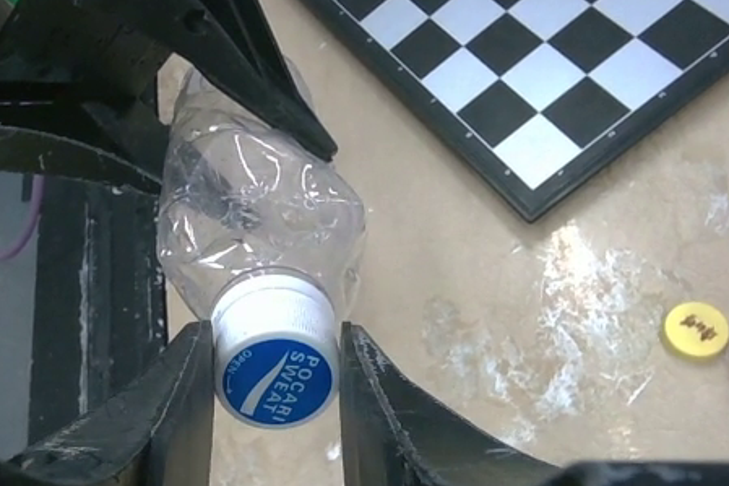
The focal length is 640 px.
Is the chessboard at pixel x=538, y=4 to the right of the fingers?

yes

Horizontally, is the gripper to the left or right of the yellow cap at pixel x=697, y=332 in the frame?

left

Looking at this image, is the bottle placed to the right or the left of the chessboard at pixel x=538, y=4?

left

Would getting the chessboard at pixel x=538, y=4 to the white cap at pixel x=275, y=324 involve moving it closer to the camera or farther from the camera?

closer

